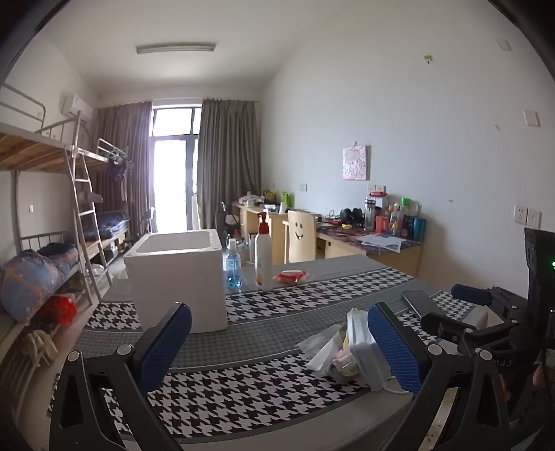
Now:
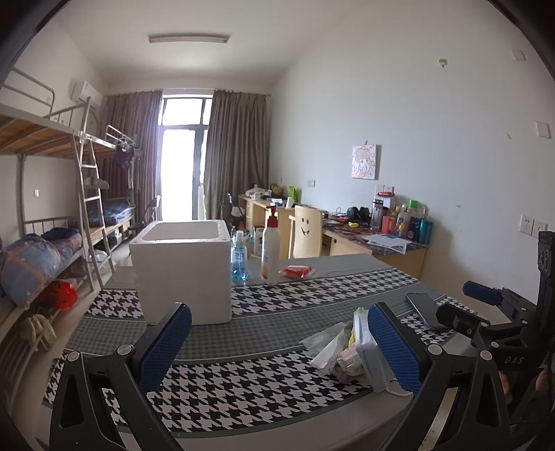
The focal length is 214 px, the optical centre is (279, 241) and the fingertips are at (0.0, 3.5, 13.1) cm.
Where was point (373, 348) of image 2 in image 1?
[367, 348]
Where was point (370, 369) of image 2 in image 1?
[366, 368]
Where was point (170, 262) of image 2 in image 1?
[164, 272]
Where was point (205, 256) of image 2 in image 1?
[198, 265]
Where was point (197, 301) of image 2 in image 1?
[195, 308]
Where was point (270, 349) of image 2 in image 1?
[267, 353]
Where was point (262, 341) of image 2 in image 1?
[259, 346]
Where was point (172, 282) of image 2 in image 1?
[167, 292]
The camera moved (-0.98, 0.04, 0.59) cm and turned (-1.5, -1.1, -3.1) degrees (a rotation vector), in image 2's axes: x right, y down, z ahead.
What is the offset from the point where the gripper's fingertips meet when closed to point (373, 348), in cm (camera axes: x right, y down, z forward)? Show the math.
Match in image 1: (367, 348)
Lens distortion: too large to triangulate
Estimated depth ≈ 22.0 cm
Right of the camera ≈ 11.6 cm
Down from the camera ≈ 13.1 cm
Offset = (right, down, depth) - fingertips = (11.6, 13.1, 22.0) - (0.0, 3.5, 13.1) = (11.6, 9.6, 8.9) cm
Between the fingers? no
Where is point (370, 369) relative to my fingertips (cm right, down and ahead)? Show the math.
Match in image 1: (366, 368)
Lens distortion: too large to triangulate
Estimated depth ≈ 22.1 cm
Right of the camera ≈ 11.7 cm
Down from the camera ≈ 16.4 cm
Offset = (right, down, depth) - fingertips = (11.7, 16.4, 22.1) - (0.0, 3.5, 13.1) = (11.7, 12.9, 9.0) cm
Between the fingers? no
